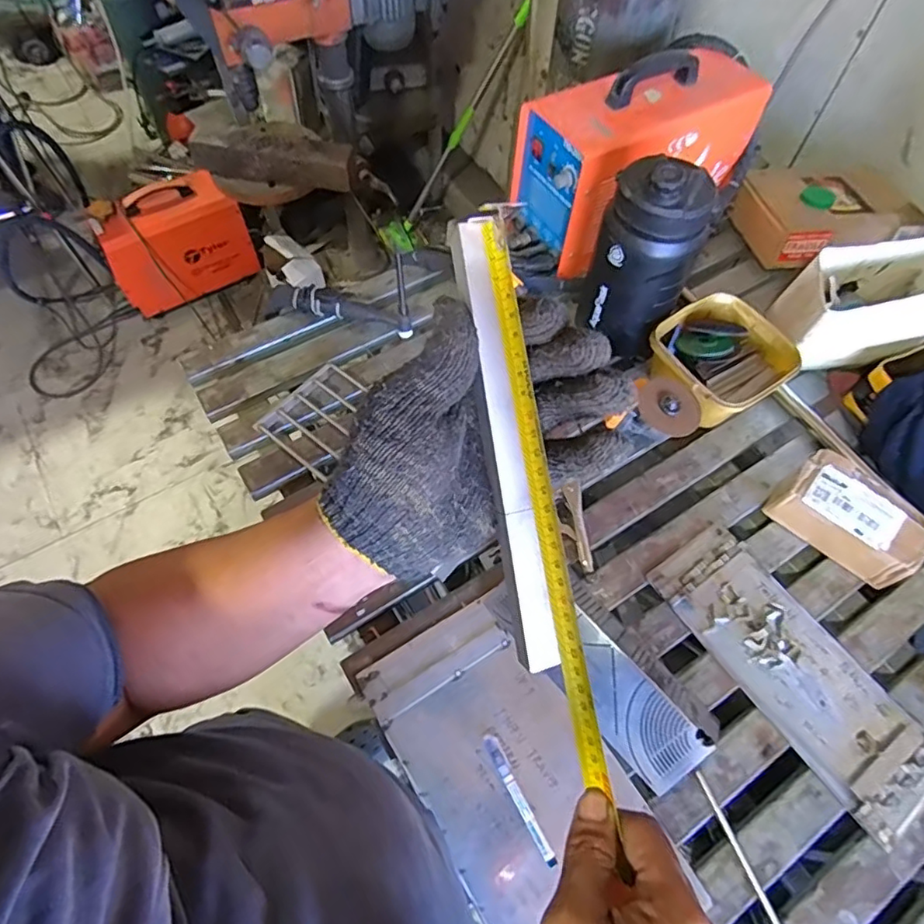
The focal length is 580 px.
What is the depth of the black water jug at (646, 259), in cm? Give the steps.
Endpoints: (683, 160), (613, 354)
Actual span ≈ 29.0 cm
Span in the image = √((683 - 613)² + (354 - 160)²) = 206 px
Depth = focal length · actual span / span in the image = 580 · 29.0 / 206 = 81.7 cm
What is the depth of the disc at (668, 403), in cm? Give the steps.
Endpoints: (637, 407), (700, 407)
Actual span ≈ 8.6 cm
Span in the image = 700 - 637 = 63 px
Depth = focal length · actual span / span in the image = 580 · 8.6 / 63 = 79.2 cm
